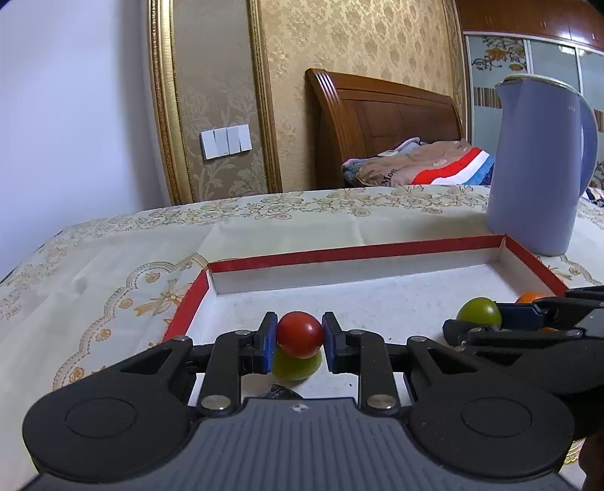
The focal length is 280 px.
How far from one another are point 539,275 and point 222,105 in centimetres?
91.1

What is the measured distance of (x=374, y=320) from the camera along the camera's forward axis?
8.61 inches

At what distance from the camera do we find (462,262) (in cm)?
26.3

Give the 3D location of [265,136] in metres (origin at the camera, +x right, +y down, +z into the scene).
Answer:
(-0.120, -0.406, 0.944)

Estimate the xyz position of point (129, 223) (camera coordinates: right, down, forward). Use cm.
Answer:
(-34.8, -5.6, 50.4)

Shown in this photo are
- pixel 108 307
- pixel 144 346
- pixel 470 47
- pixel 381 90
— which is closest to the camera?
pixel 144 346

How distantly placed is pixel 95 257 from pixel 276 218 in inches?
12.21

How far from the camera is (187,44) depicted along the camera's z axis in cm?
64.5

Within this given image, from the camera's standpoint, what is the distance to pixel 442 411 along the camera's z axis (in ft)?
0.169

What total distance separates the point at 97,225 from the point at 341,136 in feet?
3.068

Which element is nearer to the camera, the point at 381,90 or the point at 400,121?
the point at 381,90

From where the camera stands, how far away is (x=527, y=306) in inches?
5.41

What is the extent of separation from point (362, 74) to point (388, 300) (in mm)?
1429

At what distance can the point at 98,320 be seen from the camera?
239 mm

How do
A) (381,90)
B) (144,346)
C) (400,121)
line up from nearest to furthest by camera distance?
(144,346) < (381,90) < (400,121)

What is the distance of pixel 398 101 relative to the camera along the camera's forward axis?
1.384 meters

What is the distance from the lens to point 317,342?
136mm

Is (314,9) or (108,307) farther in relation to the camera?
(314,9)

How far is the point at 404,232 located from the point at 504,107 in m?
0.233

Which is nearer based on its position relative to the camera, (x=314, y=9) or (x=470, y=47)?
(x=314, y=9)

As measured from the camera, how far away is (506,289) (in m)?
0.225

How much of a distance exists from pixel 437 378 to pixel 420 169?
1077mm

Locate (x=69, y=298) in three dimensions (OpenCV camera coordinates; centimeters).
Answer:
(-30.0, 6.2, 27.5)
